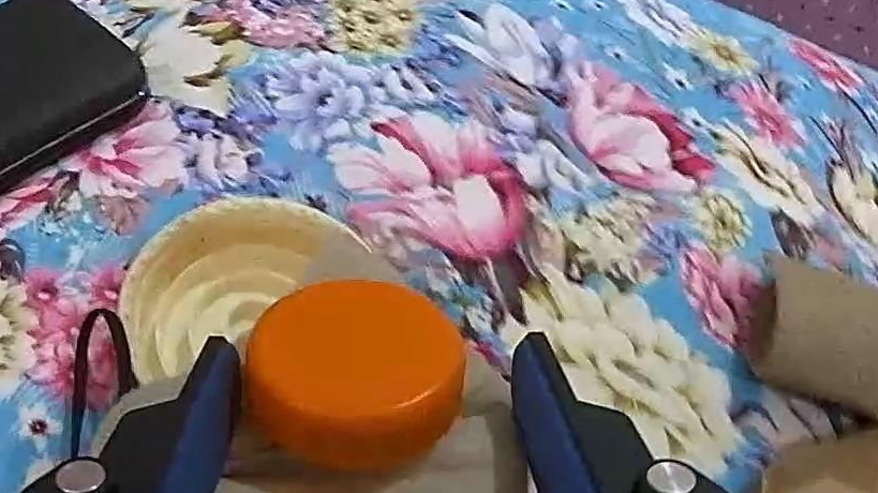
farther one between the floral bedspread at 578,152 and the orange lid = the floral bedspread
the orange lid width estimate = 37 millimeters
